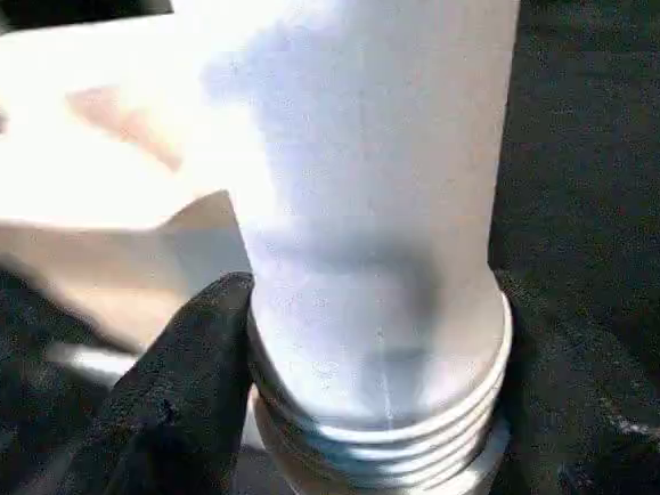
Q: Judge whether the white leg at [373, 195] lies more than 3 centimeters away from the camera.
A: Yes.
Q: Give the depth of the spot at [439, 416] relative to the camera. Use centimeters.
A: 7.5 centimeters.
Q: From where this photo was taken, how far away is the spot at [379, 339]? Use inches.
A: The camera is 2.7 inches from the spot at [379, 339].
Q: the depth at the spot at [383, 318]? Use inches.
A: Somewhere near 2.6 inches.
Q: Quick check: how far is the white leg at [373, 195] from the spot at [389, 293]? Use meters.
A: Approximately 0.016 meters.
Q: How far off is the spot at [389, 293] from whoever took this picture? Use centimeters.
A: Around 6.5 centimeters.
